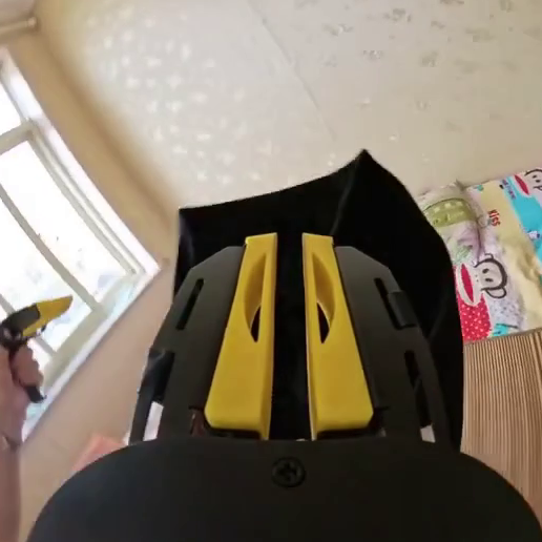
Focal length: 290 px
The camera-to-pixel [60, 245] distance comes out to 160 centimetres.
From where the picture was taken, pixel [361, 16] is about 84 centimetres away.
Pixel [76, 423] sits 125 centimetres from the camera.
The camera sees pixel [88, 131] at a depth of 165 centimetres.
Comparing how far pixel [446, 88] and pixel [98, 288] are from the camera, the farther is pixel [98, 288].
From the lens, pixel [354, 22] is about 87 centimetres away.
